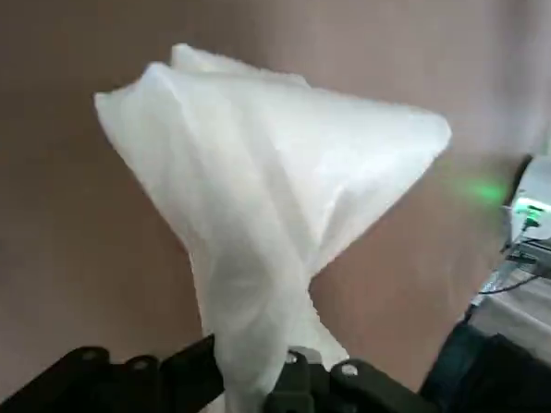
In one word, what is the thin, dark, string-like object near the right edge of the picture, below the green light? Cable
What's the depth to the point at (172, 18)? Depth: 257 millimetres.
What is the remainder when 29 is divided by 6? The remainder is 5.
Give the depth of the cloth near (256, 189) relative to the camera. I'd estimate 131 millimetres.
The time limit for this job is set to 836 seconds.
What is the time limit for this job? 836 seconds
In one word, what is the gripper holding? Cloth
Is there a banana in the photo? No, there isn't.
